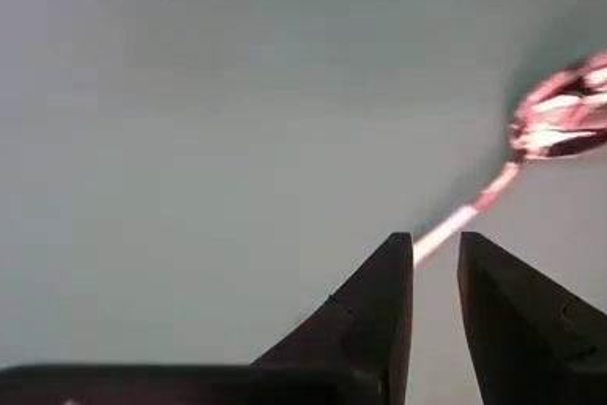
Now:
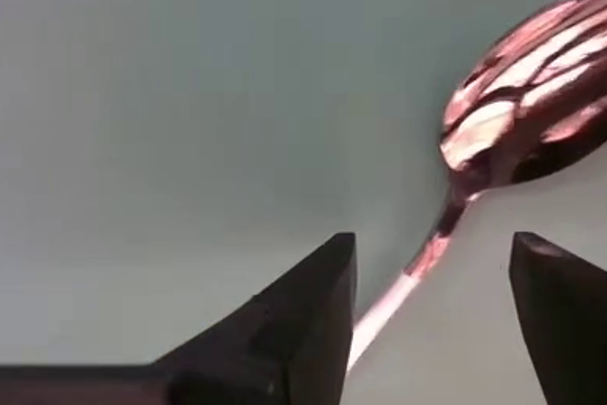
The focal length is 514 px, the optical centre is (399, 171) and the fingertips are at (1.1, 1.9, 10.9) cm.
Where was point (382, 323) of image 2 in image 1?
[441, 234]
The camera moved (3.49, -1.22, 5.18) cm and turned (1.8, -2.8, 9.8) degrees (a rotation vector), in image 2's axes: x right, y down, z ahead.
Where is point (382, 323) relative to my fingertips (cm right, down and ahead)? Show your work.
Same point in image 1: (441, 234)
Lens distortion: small
Without the rotation = (441, 234) rotated by (-1.8, 2.8, -9.8) degrees = (478, 240)
Shift in x = 478 - 382 = 96 px
Pixels from centre = 478 - 399 = 79 px
Depth = (focal length × move right - pixels from centre × move ahead) / shift = (514 × 3.49 - 79 × 5.18) / 96 = (1793.86 - 409.22) / 96 = 1384.64 / 96 = 14.4 cm
Right of the camera = (x - centre x) × depth / focal length = (382 - 399) × 14.4 / 514 = -0.5 cm
Down from the camera = (y - centre y) × depth / focal length = (323 - 171) × 14.4 / 514 = 4.3 cm
Offset = (right, down, depth) - fingertips = (-0.5, 4.3, 14.4) - (1.1, 1.9, 10.9) = (-1.6, 2.4, 3.5) cm
Between the fingers? no
